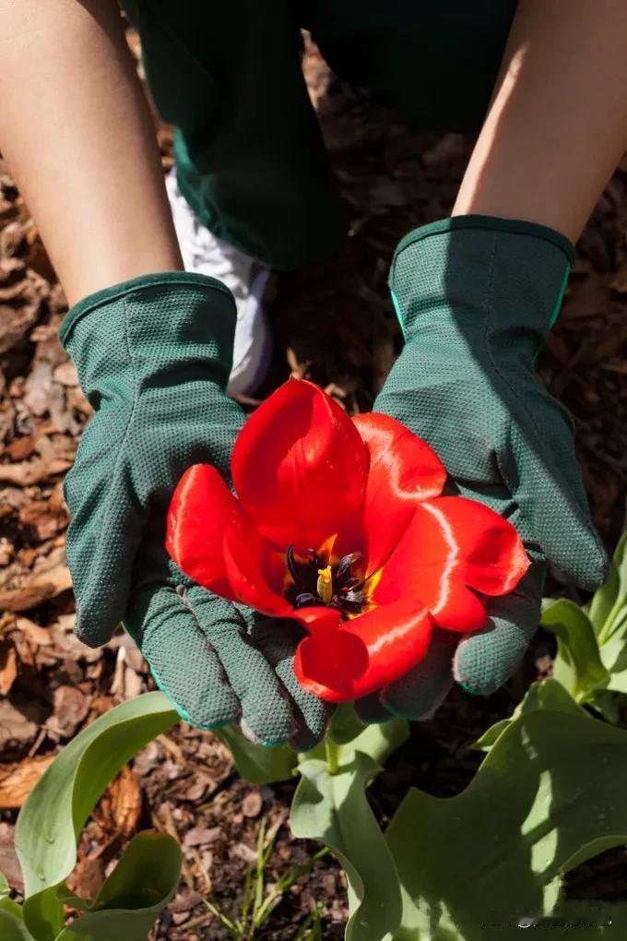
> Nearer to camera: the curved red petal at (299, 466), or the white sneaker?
The curved red petal.
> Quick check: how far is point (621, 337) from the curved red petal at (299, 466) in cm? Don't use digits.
Thirty-seven centimetres.
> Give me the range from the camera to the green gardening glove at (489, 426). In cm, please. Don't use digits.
Fifty-eight centimetres.
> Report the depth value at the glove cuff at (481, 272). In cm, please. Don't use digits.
Sixty-two centimetres.
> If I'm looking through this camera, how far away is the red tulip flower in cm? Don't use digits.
Sixty centimetres.
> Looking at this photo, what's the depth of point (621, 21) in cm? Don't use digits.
Sixty-one centimetres.
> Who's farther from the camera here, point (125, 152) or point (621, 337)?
Point (621, 337).
